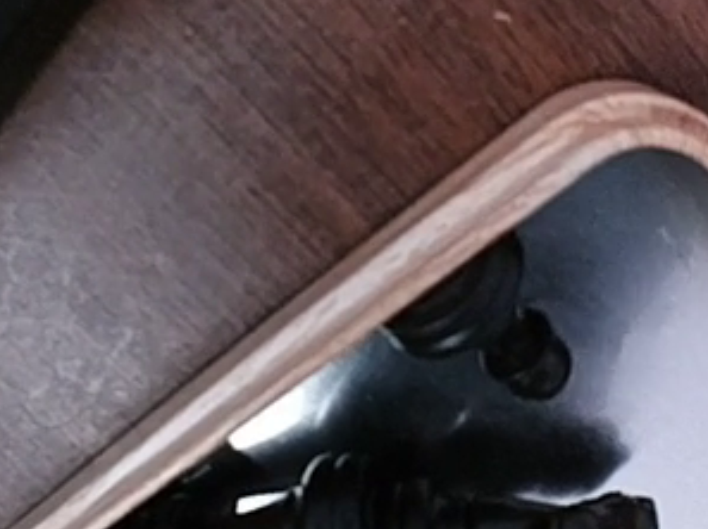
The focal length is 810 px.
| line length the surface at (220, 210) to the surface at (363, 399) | 2.8 cm |
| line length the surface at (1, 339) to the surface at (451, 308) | 5.8 cm |
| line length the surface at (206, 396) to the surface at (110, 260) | 2.0 cm |
